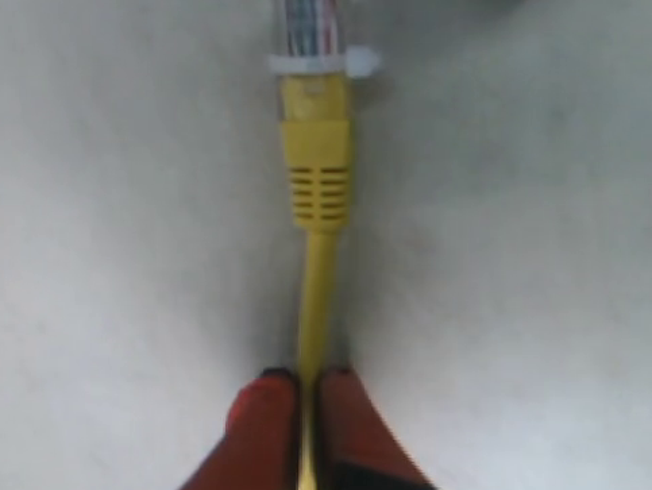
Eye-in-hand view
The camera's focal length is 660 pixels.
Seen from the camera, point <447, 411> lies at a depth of 130 mm.
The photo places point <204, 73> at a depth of 124 mm.
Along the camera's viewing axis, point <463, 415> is 130 mm out.
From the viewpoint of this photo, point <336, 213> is 111 mm away.
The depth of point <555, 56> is 115 mm.
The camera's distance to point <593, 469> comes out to 128 mm.
